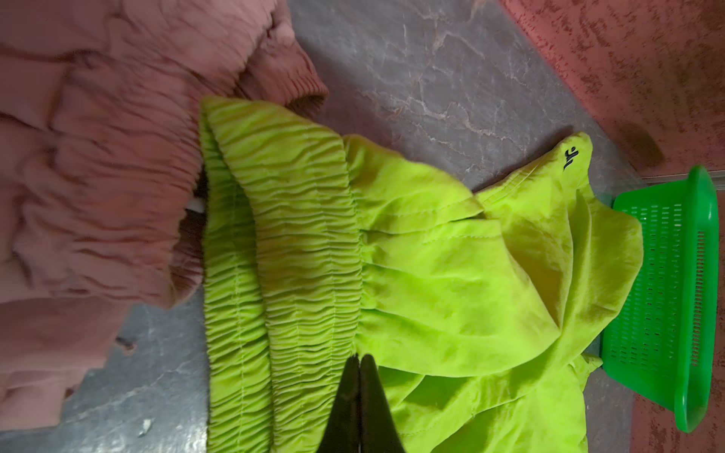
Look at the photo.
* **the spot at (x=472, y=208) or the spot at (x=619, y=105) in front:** the spot at (x=472, y=208)
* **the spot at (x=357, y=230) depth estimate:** 109 millimeters
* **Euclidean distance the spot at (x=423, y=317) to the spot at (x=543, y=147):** 314 millimeters
